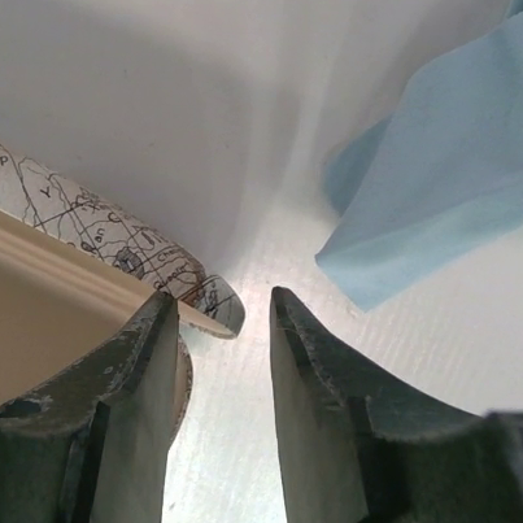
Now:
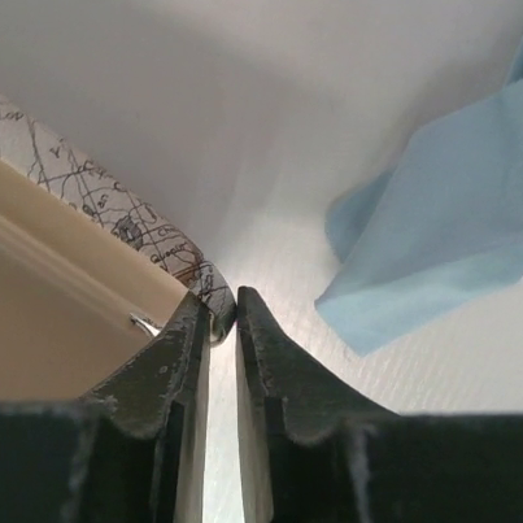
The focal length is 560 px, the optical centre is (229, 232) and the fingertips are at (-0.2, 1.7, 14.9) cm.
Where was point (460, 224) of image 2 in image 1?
[462, 166]
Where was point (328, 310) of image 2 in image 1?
[330, 265]
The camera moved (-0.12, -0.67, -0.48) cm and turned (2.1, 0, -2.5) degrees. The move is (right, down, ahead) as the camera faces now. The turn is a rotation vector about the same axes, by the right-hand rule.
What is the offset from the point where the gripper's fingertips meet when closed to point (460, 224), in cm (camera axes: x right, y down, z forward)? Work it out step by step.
Same point in image 1: (462, 166)
Lens distortion: small
Without the rotation = (462, 166) rotated by (-2.1, 0, 2.5) degrees = (463, 197)
Shift in y = 197 - 224 = -27 px
Pixels from centre = 197 - 232 = -35 px
Depth = (focal length * move down - pixels from centre * move ahead) / shift = (560 * (-0.67) - (-35) * (-0.48)) / (-27) = (-375.2 - 16.8) / (-27) = -392 / (-27) = 14.5 cm
Right of the camera = (x - centre x) * depth / focal length = (460 - 229) * 14.5 / 560 = 6.0 cm
Down from the camera = (y - centre y) * depth / focal length = (224 - 232) * 14.5 / 560 = -0.2 cm
From the fingertips = (right, down, depth) - fingertips = (6.0, -0.2, 14.5) - (-0.2, 1.7, 14.9) = (6.2, -1.9, -0.4) cm
Would closing now pinch that exact spot? no
